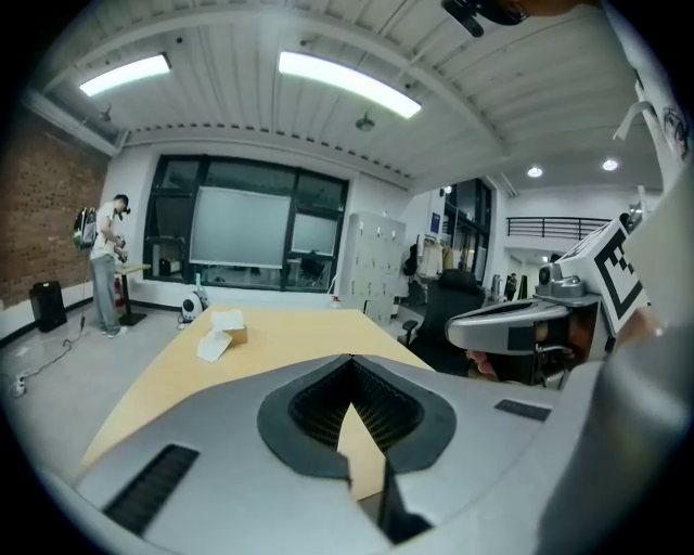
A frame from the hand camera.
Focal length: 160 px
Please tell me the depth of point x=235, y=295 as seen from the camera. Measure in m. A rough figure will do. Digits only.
2.2
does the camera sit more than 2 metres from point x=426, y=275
yes
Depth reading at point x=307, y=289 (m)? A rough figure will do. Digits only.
2.8
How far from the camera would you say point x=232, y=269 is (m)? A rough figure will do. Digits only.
2.3
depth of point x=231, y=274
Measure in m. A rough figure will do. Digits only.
2.3
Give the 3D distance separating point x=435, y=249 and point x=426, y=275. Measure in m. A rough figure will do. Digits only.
0.5
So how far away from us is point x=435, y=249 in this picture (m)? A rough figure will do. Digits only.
3.0
